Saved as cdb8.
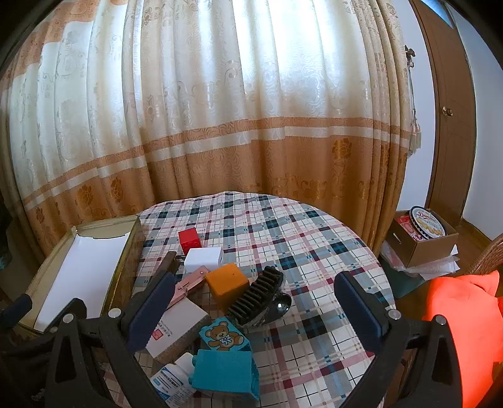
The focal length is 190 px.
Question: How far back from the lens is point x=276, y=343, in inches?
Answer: 6.3

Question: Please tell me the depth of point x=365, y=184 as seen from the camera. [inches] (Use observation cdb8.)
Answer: 23.0

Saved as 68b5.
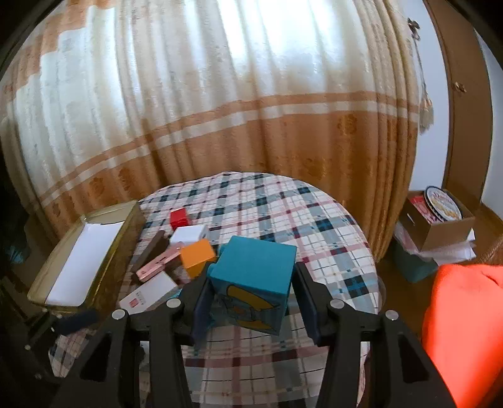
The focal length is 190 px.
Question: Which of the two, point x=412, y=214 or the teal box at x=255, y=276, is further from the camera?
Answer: point x=412, y=214

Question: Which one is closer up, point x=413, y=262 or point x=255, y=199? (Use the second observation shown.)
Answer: point x=255, y=199

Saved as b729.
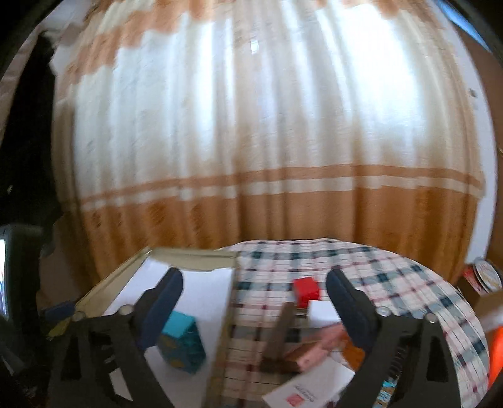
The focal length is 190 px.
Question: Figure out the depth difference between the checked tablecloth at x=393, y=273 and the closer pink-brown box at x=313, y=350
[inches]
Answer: 5.1

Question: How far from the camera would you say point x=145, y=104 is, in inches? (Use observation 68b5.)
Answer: 17.4

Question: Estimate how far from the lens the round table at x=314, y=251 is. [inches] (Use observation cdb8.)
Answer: 10.8

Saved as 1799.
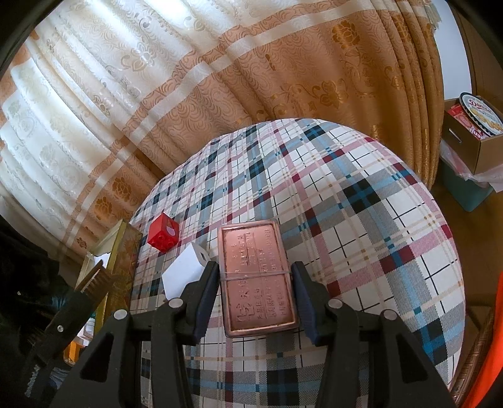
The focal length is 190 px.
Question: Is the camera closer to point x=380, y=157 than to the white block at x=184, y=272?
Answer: yes

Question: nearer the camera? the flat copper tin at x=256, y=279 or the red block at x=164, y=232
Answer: flat copper tin

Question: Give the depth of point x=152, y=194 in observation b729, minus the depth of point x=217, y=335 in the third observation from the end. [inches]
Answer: 17.5

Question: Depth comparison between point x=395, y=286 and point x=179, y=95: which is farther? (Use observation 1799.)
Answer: point x=179, y=95

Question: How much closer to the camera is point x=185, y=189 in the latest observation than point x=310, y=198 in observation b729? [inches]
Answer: 6.4

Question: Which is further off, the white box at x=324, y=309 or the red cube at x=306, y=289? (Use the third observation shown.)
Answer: red cube

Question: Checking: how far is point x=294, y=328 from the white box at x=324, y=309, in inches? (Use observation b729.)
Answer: 1.8

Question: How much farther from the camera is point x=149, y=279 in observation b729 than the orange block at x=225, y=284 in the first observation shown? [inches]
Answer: 4.2

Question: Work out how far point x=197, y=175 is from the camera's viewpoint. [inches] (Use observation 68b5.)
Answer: 21.7

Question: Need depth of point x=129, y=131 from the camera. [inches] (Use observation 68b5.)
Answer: 20.7

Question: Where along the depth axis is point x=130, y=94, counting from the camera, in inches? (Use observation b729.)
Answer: 20.0

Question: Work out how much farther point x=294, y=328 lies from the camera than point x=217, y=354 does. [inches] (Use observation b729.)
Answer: 3.2

